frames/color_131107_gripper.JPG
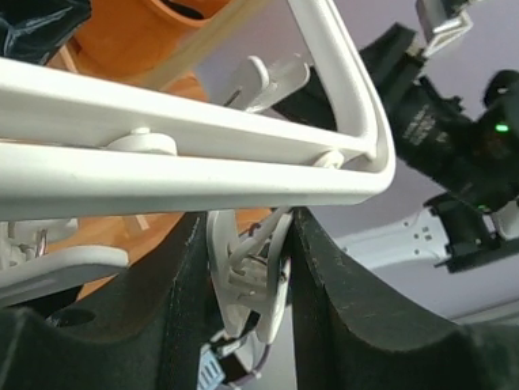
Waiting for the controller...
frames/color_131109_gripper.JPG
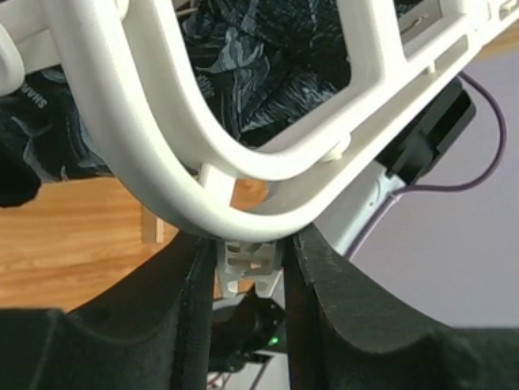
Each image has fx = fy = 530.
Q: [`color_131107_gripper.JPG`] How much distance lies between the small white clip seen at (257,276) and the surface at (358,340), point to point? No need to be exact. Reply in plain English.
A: Somewhere around 8 cm.
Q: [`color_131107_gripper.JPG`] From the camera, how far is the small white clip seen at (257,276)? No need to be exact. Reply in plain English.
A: Roughly 15 cm.
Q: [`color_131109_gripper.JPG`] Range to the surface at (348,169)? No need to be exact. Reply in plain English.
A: Around 14 cm.
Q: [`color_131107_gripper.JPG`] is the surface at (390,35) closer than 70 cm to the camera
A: yes
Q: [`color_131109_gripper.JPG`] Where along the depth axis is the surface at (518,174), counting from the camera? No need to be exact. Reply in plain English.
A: Somewhere near 76 cm.
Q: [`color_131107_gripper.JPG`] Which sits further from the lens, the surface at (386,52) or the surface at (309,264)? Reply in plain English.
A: The surface at (386,52).
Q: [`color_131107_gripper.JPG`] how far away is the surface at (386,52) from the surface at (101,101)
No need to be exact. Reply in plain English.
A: About 31 cm.
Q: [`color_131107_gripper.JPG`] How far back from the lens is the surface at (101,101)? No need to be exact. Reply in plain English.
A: Roughly 8 cm from the viewpoint.
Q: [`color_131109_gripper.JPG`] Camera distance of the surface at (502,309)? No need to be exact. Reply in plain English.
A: About 79 cm.
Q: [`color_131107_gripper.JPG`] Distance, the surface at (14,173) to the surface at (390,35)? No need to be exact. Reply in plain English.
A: Around 33 cm.
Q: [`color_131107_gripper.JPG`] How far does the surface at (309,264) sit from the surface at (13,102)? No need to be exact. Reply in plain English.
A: I get 6 cm.
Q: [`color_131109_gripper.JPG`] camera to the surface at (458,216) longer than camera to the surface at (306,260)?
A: yes
